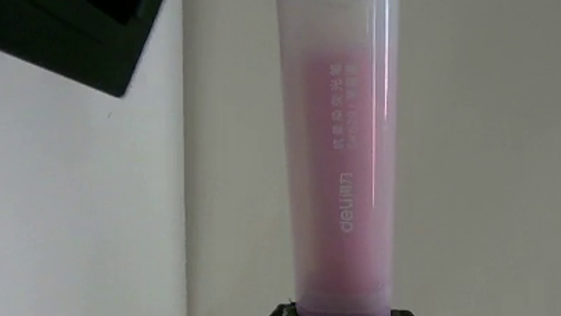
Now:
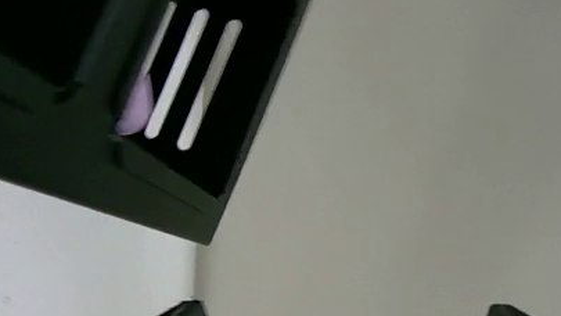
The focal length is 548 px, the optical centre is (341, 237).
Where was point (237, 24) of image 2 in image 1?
out of view
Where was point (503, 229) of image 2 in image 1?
[529, 116]
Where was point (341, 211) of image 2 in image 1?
hidden
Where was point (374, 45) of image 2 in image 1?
out of view
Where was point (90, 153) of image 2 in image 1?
moved
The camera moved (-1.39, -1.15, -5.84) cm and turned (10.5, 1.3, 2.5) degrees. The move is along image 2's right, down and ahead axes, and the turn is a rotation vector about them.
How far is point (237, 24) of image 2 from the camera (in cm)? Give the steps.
Same point in image 1: out of view, so can't triangulate
Depth by eye ≈ 19.8 cm
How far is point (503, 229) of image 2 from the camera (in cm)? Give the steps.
Same point in image 1: (529, 116)
Lens distortion: small
Without the rotation = (529, 116) rotated by (-10.5, -1.3, -2.5) degrees = (508, 211)
Parallax in y = 211 - 229 = -18 px
Pixels from centre = 211 - 237 = -26 px
Depth = (focal length * move down - pixels from centre * move ahead) / parallax = (548 * (-1.15) - (-26) * (-5.84)) / (-18) = (-630.2 - 151.84) / (-18) = -782.04 / (-18) = 43.4 cm
